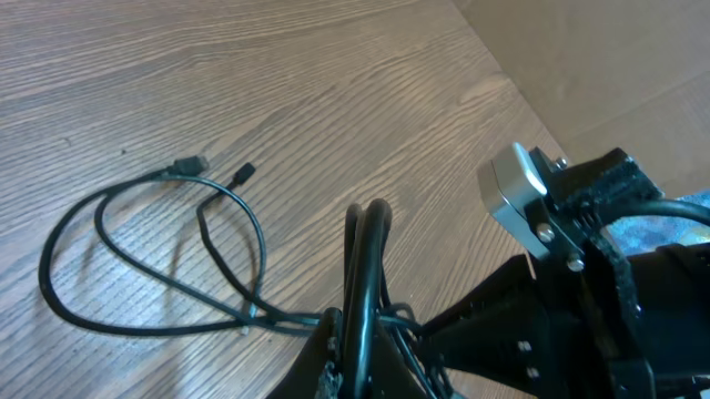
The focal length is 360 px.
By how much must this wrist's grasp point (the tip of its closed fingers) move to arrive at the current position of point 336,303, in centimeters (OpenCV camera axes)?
(-1.8, 6.8, 26.2)

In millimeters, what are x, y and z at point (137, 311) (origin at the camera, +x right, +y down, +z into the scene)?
(-162, 83, 264)

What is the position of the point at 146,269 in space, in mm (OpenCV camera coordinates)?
(-162, 54, 277)

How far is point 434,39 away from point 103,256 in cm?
64.3

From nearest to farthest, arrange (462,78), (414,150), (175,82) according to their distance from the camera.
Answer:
(175,82)
(414,150)
(462,78)

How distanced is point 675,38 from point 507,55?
283 millimetres

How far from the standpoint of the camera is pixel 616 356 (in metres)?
0.137

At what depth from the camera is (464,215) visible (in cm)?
52.6

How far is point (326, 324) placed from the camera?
0.268 ft

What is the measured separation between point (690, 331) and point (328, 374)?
0.164 meters

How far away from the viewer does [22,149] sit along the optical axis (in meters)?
0.263

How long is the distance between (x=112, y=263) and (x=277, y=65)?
283mm

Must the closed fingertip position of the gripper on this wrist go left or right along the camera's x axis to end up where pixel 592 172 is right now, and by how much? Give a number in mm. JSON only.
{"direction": "right", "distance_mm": 91}

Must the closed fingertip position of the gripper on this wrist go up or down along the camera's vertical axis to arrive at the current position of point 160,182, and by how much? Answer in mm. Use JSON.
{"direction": "up", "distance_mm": 49}

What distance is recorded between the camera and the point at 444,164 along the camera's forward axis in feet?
1.792

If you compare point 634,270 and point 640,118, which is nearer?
point 634,270

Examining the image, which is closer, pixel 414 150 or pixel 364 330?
pixel 364 330

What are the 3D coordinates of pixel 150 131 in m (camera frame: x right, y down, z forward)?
(-0.184, -0.061, 0.320)

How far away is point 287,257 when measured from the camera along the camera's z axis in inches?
13.68

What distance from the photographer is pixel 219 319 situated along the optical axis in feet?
0.960

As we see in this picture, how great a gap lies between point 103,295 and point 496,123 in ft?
2.179

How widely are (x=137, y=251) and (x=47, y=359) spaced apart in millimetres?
85

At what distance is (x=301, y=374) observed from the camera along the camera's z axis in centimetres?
6.1

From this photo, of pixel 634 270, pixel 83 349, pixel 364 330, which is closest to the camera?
pixel 364 330

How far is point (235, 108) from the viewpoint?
1.243 feet

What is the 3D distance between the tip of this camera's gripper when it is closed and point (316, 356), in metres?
0.029

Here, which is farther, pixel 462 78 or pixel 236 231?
pixel 462 78
